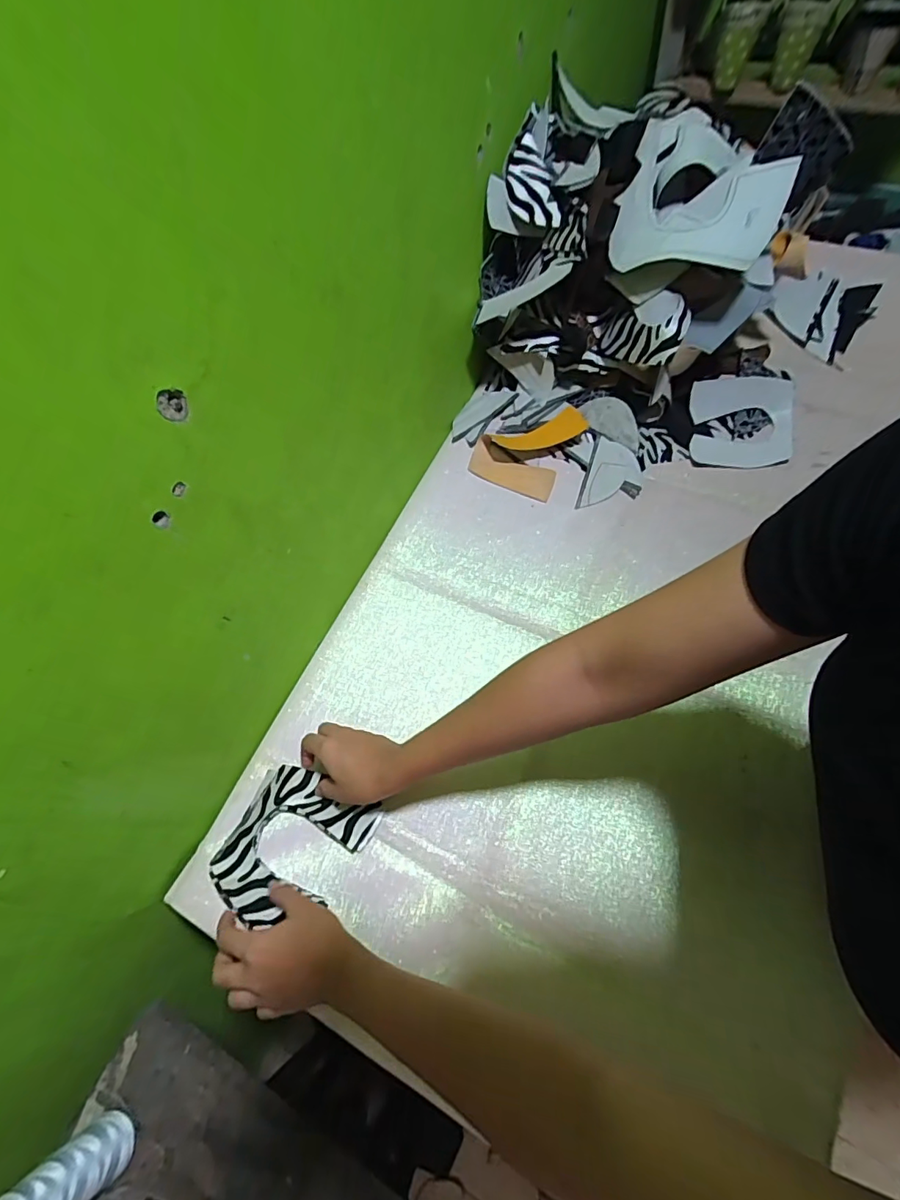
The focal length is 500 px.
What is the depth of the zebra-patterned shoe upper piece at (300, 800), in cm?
50.4
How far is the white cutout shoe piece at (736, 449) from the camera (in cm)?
64.4
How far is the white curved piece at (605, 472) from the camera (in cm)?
65.3
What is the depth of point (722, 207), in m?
0.506
